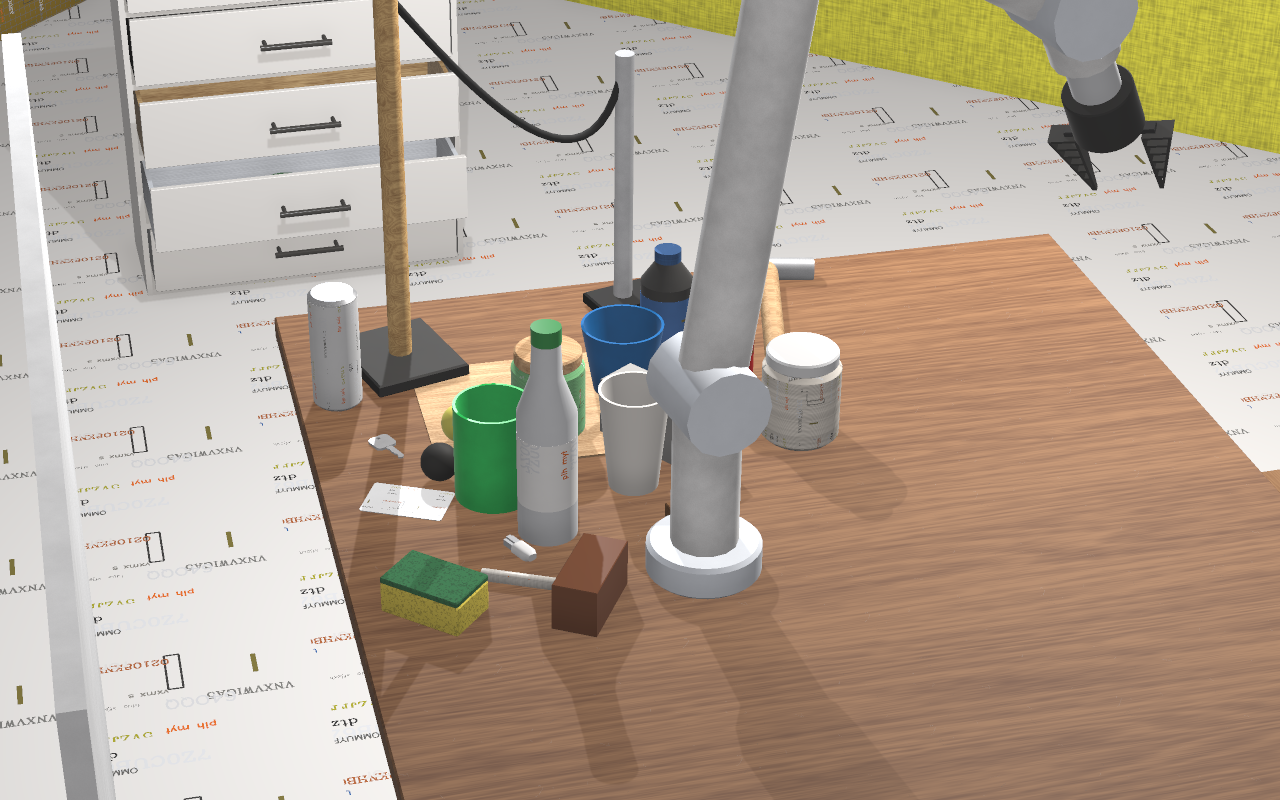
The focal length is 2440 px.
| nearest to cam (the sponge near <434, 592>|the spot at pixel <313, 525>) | the sponge near <434, 592> |
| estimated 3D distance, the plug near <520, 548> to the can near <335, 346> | 0.35 metres |
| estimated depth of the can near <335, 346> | 2.59 metres |
